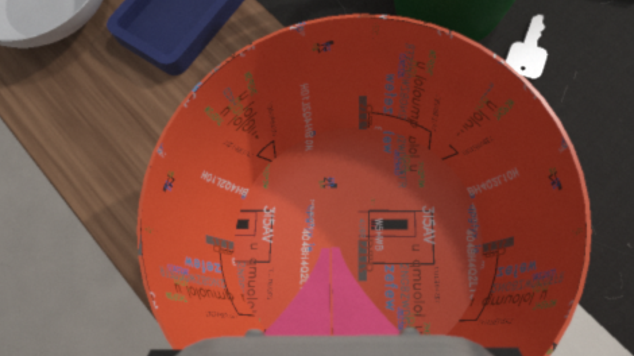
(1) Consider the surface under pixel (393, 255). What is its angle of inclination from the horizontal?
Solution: 0 deg
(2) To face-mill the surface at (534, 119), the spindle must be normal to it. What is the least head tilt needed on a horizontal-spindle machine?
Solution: 4 deg
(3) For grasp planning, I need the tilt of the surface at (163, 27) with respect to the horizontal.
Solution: 0 deg
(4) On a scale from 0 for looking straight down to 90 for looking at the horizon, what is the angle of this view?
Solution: 21 deg
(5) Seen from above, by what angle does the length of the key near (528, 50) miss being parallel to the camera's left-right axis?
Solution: 67 deg
